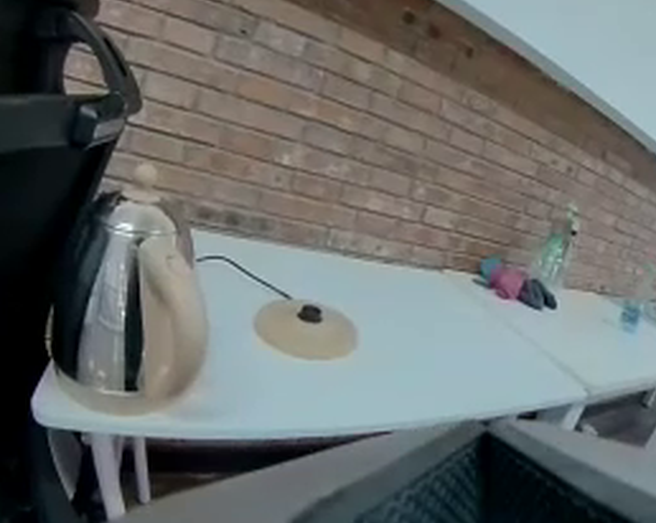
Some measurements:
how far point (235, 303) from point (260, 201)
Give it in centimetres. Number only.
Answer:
35.0
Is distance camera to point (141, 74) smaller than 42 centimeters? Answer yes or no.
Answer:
No
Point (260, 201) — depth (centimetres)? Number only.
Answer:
95.1
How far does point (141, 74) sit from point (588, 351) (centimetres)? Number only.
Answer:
119.6
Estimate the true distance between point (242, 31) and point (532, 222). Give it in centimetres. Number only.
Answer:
103.6
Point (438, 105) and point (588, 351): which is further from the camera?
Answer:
point (438, 105)
